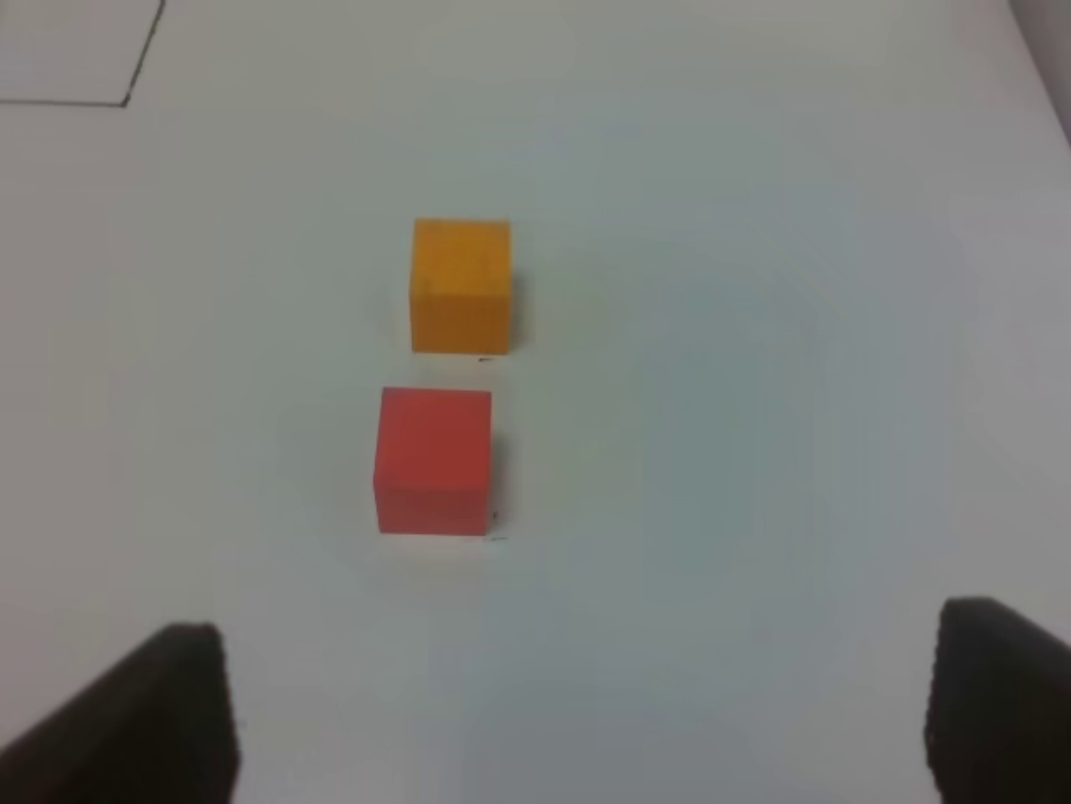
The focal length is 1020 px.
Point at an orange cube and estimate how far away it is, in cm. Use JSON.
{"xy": [459, 283], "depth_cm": 41.1}
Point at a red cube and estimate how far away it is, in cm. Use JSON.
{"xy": [432, 451], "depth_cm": 36.4}
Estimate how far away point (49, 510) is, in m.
0.383
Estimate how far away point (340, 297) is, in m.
0.460
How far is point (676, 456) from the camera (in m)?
0.422
